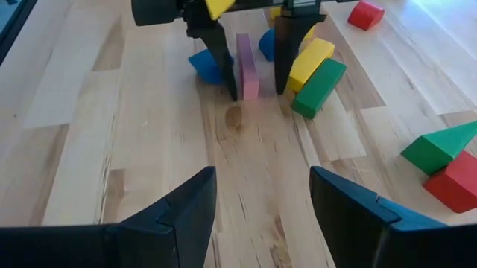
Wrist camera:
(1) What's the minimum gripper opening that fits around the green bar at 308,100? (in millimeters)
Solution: 25mm
